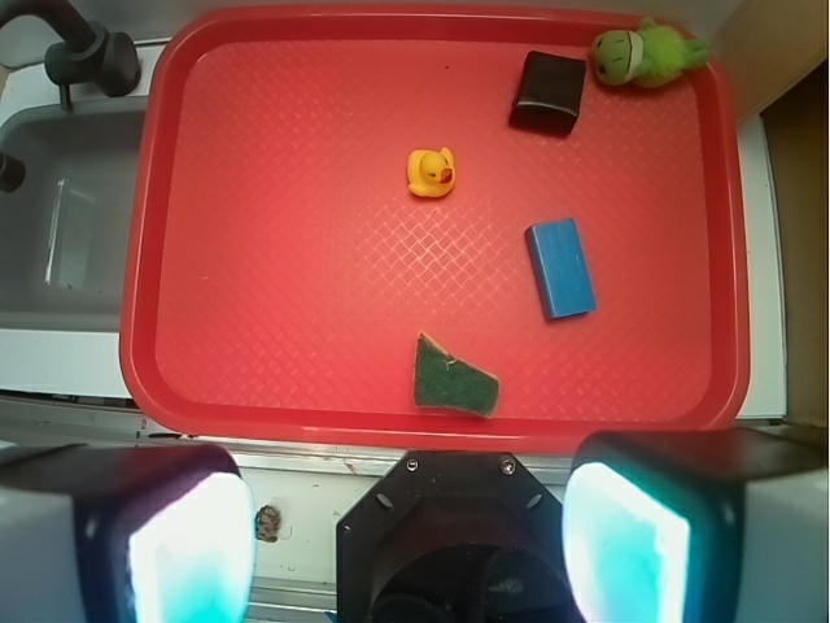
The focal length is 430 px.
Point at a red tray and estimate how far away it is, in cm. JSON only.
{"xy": [136, 325], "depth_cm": 27.5}
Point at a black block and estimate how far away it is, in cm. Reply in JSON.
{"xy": [547, 91], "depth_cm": 26.7}
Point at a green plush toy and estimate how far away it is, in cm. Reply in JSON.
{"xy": [642, 53], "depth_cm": 26.1}
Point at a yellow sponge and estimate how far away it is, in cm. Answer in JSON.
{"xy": [454, 378], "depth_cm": 24.6}
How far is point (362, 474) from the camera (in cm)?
27.5
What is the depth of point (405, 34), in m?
0.30
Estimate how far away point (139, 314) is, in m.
0.28
